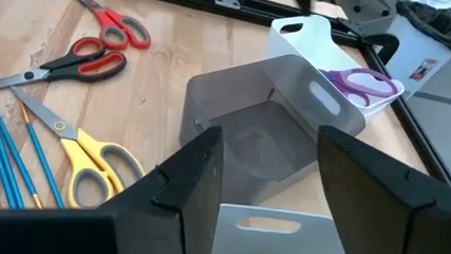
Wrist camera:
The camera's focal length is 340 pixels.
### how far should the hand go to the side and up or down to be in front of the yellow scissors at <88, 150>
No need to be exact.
To point right at the yellow scissors at <88, 150>, I need to shift 0.16 meters left and 0.13 meters down.

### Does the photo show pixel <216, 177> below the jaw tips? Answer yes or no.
Yes.

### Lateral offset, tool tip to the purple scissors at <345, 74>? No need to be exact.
The lateral shift required before the jaws line up with the purple scissors at <345, 74> is 0.16 meters right.

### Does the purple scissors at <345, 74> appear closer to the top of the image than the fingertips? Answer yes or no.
Yes.

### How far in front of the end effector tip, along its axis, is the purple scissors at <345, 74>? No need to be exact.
The forward offset of the purple scissors at <345, 74> from the gripper's fingertips along the gripper's axis is 0.40 meters.

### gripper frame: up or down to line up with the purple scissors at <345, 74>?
To aim directly at the purple scissors at <345, 74>, the end effector must shift, in its own frame, down.

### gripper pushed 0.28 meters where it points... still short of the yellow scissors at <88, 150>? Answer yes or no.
No

